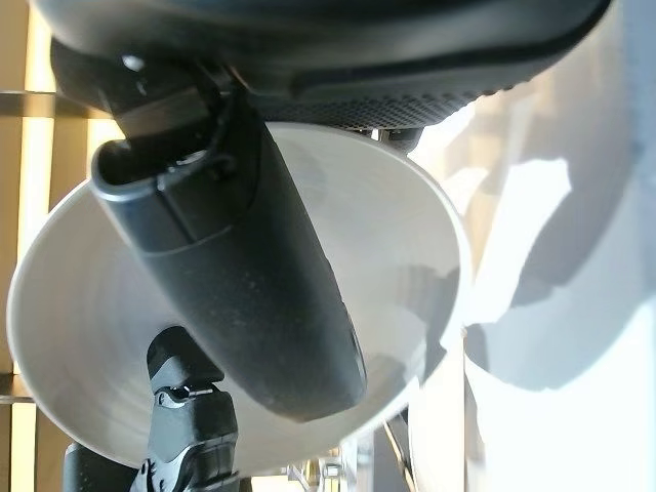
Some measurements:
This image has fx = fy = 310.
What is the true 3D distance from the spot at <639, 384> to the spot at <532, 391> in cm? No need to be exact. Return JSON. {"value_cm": 5}
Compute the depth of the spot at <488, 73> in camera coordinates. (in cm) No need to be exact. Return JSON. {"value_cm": 5}
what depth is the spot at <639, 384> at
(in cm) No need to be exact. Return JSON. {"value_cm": 10}
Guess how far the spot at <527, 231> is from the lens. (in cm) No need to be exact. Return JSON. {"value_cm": 15}
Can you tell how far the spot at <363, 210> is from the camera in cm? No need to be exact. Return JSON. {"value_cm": 12}
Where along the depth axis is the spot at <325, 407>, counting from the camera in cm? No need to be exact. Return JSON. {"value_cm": 8}
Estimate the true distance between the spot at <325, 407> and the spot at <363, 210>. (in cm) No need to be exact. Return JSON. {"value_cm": 7}
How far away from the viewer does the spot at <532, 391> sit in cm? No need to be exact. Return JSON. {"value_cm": 14}
